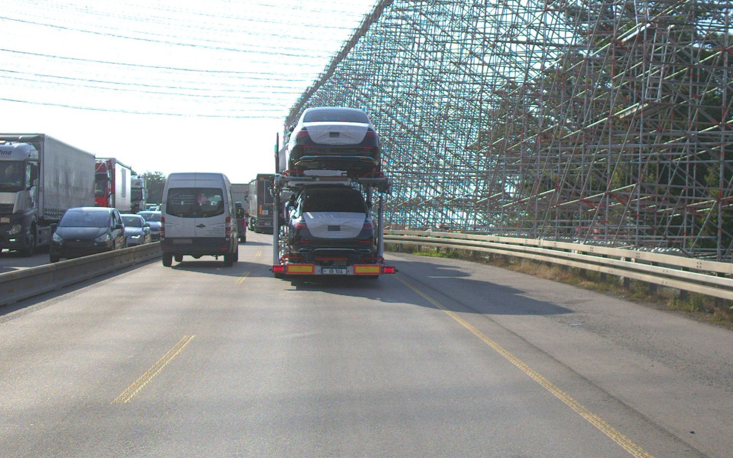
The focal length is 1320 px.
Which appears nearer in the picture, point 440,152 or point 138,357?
point 138,357

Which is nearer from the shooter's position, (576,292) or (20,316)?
(20,316)

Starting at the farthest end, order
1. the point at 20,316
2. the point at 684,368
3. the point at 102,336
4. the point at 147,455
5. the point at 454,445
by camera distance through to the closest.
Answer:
the point at 20,316, the point at 102,336, the point at 684,368, the point at 454,445, the point at 147,455

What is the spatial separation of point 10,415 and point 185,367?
3.46m

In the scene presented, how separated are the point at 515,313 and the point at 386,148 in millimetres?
6069

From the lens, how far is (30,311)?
2015 centimetres

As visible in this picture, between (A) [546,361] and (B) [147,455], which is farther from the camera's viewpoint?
(A) [546,361]

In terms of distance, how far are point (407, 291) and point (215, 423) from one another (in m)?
17.1

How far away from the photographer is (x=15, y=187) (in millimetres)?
41742

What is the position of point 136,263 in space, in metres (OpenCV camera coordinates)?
(-6.14, 0.91, 35.14)

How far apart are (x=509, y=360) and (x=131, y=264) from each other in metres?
21.6

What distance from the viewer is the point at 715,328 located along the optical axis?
1905 cm

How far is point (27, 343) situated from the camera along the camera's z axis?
1555 centimetres

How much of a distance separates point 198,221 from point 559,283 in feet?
34.4

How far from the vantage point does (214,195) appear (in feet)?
117

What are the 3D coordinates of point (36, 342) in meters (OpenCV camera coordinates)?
(-3.91, 1.34, 15.62)

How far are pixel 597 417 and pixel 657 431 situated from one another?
2.36ft

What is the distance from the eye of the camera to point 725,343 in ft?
55.2

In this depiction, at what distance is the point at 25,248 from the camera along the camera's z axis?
139 feet

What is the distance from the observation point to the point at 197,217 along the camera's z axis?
35.4 metres

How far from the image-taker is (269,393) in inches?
455

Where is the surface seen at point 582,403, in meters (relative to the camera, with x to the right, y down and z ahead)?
(1.83, 1.47, 11.16)

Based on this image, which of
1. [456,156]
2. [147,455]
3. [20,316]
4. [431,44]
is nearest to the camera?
[147,455]
